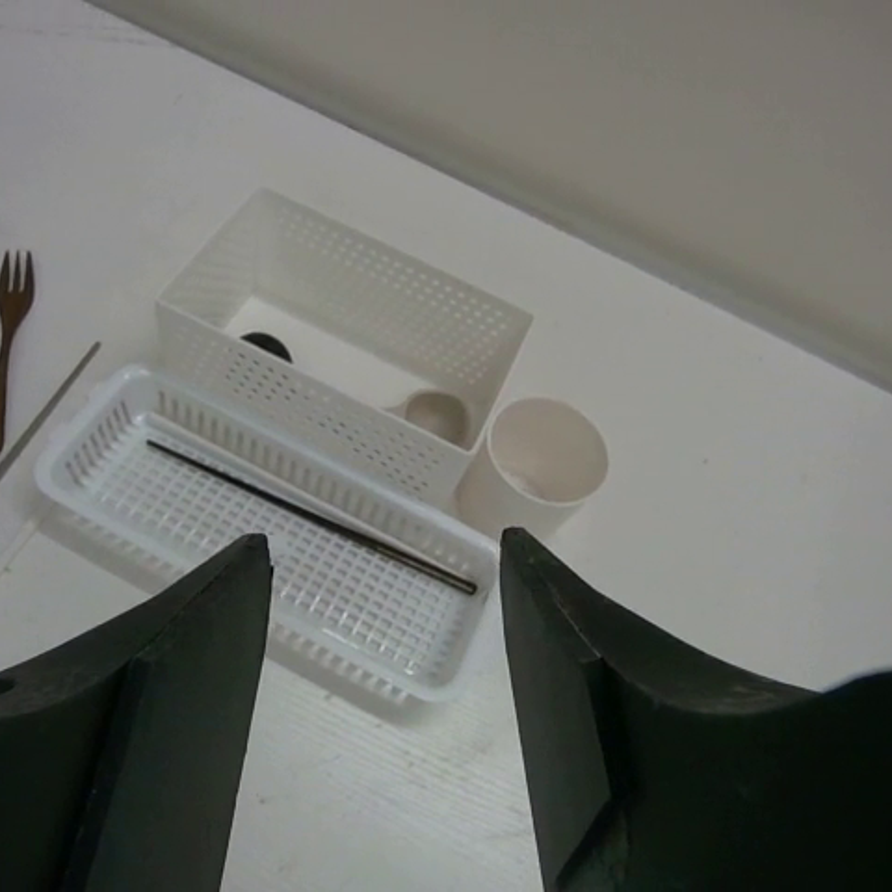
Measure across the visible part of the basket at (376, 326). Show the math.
Physical size ≈ 14.0 cm
Opposite edges: (288, 435), (380, 242)
Size in pixels = sqrt((380 - 288)^2 + (435 - 242)^2) = 214 px
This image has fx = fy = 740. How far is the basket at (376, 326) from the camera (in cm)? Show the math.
Distance = focal length * physical size / size in pixels = 740 * 14.0 / 214 = 48.4 cm
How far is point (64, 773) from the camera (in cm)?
6.1
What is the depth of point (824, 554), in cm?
54.0
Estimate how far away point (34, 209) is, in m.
0.55
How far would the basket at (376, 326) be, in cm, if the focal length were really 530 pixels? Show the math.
Distance = focal length * physical size / size in pixels = 530 * 14.0 / 214 = 34.7 cm
